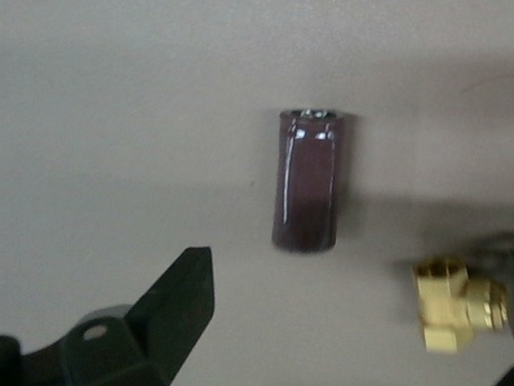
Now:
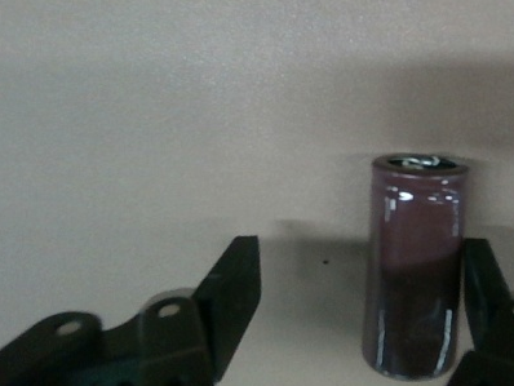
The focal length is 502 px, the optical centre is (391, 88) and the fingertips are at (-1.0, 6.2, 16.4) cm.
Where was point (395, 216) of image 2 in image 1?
[293, 148]
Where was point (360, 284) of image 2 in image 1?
[273, 196]
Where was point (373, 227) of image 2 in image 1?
[280, 157]
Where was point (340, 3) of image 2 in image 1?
[265, 2]
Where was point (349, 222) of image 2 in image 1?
[268, 155]
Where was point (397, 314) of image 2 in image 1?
[295, 213]
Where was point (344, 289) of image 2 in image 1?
[263, 201]
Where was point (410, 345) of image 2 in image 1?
[303, 232]
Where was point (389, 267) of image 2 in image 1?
[289, 183]
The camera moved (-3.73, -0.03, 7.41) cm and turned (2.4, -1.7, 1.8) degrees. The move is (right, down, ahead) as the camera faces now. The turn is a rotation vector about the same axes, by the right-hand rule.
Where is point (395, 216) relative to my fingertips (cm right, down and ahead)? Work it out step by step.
Same point in image 1: (293, 148)
Lens distortion: small
With the camera's turn undone = (293, 148) rotated by (-2.4, 1.7, -1.8) degrees = (310, 172)
Disparity in x = 310 − 395 = -85 px
Pixels from centre = 310 − 391 = -81 px
Depth = (focal length × move right − pixels from centre × move ahead) / disparity = (502 × (-3.73) − (-81) × 7.41) / (-85) = (-1872.46 − (-600.21)) / (-85) = -1272.25 / (-85) = 15.0 cm
Right of the camera = (x − centre x) × depth / focal length = (395 − 391) × 15.0 / 502 = 0.1 cm
Down from the camera = (y − centre y) × depth / focal length = (216 − 88) × 15.0 / 502 = 3.8 cm
Offset = (right, down, depth) − fingertips = (0.1, 3.8, 15.0) − (-1.0, 6.2, 16.4) = (1.1, -2.4, -1.4) cm
Between the fingers? no
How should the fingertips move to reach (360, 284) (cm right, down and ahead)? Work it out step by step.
Same point in image 1: (273, 196)
Lens distortion: small
With the camera's turn undone = (273, 196) rotated by (-2.4, 1.7, -1.8) degrees = (291, 221)
Disparity in x = 291 − 360 = -69 px
Pixels from centre = 291 − 391 = -100 px
Depth = (focal length × move right − pixels from centre × move ahead) / disparity = (502 × (-3.73) − (-100) × 7.41) / (-69) = (-1872.46 − (-741)) / (-69) = -1131.46 / (-69) = 16.4 cm
Right of the camera = (x − centre x) × depth / focal length = (360 − 391) × 16.4 / 502 = -1.0 cm
Down from the camera = (y − centre y) × depth / focal length = (284 − 88) × 16.4 / 502 = 6.4 cm
Offset = (right, down, depth) − fingertips = (-1.0, 6.4, 16.4) − (-1.0, 6.2, 16.4) = (0.0, 0.2, 0.0) cm
Between the fingers? yes
